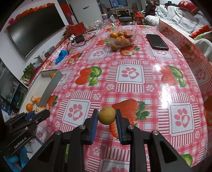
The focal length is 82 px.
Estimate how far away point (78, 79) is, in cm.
25.0
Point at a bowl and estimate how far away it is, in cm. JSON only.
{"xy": [122, 37], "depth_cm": 28.1}
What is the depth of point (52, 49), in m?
1.554
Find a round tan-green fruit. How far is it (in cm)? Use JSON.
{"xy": [107, 115], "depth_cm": 9.8}
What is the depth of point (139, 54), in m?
0.245
